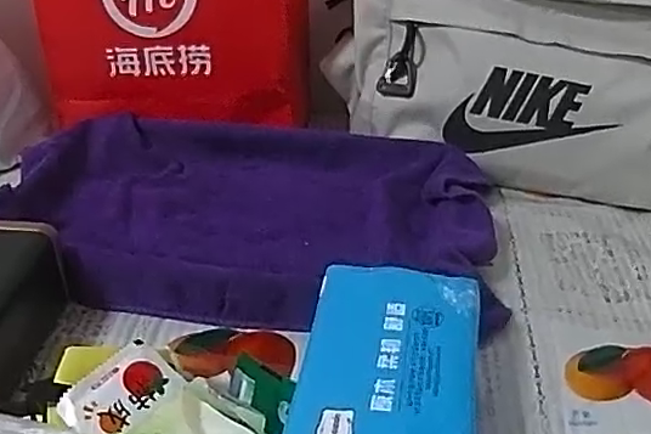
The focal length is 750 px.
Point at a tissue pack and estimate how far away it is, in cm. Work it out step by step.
Pixel: (385, 411)
Edges: (291, 402), (477, 428)
Size in the image = √((477 − 291)² + (428 − 402)²) = 188 px
Actual size ≈ 8.6 cm
Distance from the camera = focal length × actual size / size in the image = 750 × 8.6 / 188 = 34.3 cm
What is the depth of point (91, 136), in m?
0.648
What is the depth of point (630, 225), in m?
0.553
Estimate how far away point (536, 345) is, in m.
0.442
